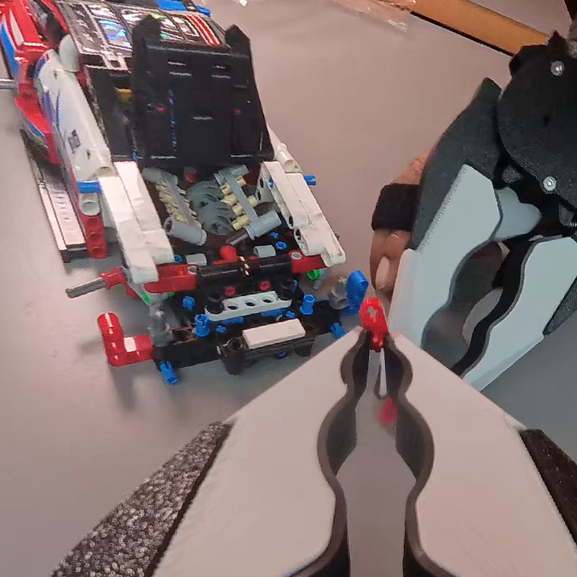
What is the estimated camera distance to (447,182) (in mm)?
198

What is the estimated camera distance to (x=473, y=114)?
0.199 meters

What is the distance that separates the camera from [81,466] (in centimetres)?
17.6

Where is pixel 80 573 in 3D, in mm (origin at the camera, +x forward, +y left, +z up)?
(67, 29, -41)

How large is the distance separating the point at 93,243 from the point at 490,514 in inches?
8.73

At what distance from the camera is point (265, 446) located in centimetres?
8.9

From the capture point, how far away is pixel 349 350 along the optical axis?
0.393 ft

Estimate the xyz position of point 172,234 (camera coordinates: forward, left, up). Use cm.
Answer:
(22.0, 4.5, 1.8)

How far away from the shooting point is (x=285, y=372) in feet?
0.718

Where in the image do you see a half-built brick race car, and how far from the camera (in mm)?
[156, 161], 233 mm

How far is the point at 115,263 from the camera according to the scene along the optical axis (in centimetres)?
25.4

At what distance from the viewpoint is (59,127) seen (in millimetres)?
255
